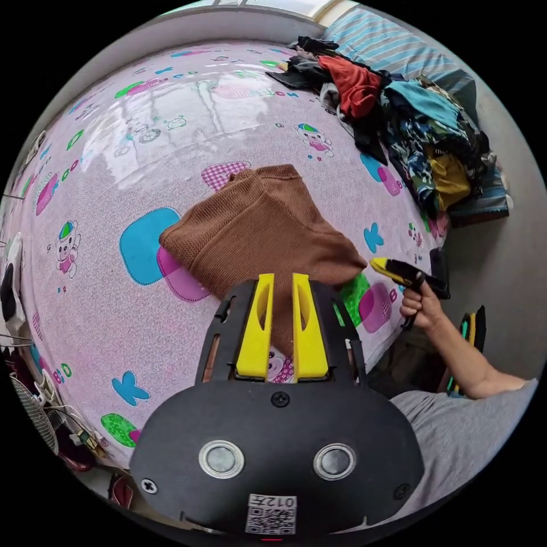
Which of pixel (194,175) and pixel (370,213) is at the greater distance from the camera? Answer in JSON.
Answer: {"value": "pixel (370,213)"}
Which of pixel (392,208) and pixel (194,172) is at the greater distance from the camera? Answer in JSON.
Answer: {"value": "pixel (392,208)"}
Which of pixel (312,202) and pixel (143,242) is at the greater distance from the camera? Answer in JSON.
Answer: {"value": "pixel (312,202)"}
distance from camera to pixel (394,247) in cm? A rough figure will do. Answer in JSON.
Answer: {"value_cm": 43}
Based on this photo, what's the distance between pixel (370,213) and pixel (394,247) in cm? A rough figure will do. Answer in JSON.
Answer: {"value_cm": 14}
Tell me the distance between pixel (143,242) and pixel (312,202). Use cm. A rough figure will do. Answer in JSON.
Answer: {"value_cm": 33}
